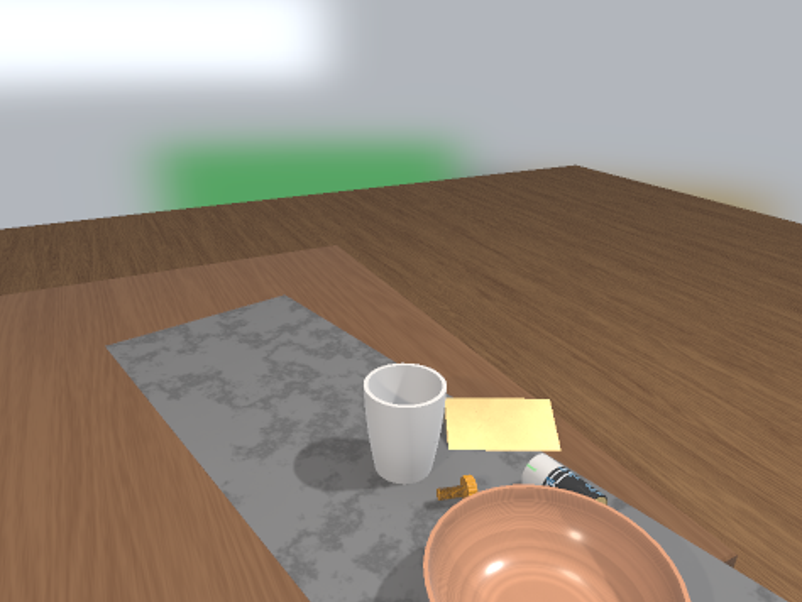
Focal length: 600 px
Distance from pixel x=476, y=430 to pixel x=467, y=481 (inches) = 3.7
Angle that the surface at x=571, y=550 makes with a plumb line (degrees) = 50
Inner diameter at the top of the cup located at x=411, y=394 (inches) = 2.5
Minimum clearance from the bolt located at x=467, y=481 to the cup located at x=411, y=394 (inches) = 1.0
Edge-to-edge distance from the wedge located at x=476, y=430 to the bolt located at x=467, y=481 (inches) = 2.2
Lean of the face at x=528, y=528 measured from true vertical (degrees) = 41
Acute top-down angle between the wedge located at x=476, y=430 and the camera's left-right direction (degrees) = 1
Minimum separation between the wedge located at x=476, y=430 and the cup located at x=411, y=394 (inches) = 0.9
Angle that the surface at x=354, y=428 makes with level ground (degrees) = 0
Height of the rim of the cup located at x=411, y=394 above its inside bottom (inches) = 3.2
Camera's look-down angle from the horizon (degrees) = 24
